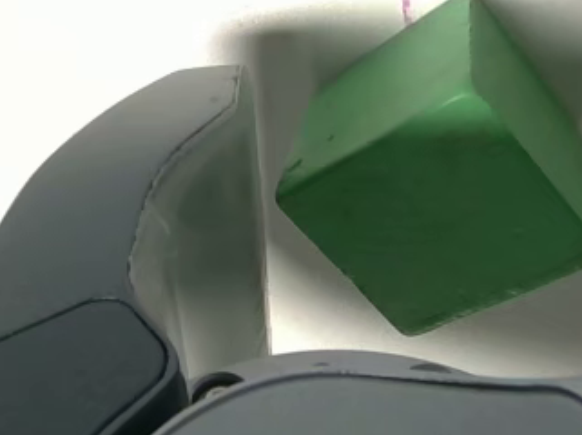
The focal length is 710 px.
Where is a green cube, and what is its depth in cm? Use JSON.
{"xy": [437, 178], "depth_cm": 11.3}
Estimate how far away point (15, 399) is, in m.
0.066
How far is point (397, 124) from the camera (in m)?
0.111
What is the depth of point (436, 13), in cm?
13.6
